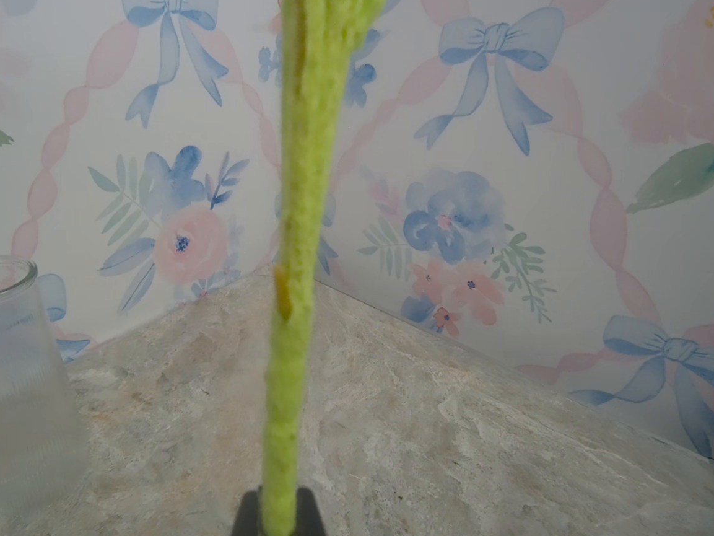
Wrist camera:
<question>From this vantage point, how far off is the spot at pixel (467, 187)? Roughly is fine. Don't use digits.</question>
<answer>Sixty-five centimetres</answer>
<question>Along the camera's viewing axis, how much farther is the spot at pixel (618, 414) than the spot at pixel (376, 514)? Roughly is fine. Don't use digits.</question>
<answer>Twenty-five centimetres</answer>
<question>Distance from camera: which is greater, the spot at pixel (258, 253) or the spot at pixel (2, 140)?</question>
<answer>The spot at pixel (258, 253)</answer>
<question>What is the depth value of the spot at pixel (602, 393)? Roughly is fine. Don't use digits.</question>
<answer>Sixty-four centimetres</answer>
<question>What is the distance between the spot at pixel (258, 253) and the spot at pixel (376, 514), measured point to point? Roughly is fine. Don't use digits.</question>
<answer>Forty-nine centimetres</answer>
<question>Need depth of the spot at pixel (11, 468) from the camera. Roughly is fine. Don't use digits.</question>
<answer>Thirty centimetres</answer>
